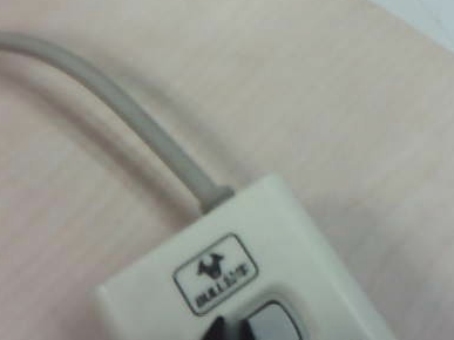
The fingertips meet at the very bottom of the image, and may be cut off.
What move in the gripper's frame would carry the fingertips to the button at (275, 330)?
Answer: 0.7cm to the right / 2.5cm down / 2.0cm forward
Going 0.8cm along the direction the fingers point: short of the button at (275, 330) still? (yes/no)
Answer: yes
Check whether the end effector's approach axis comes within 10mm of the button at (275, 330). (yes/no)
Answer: no
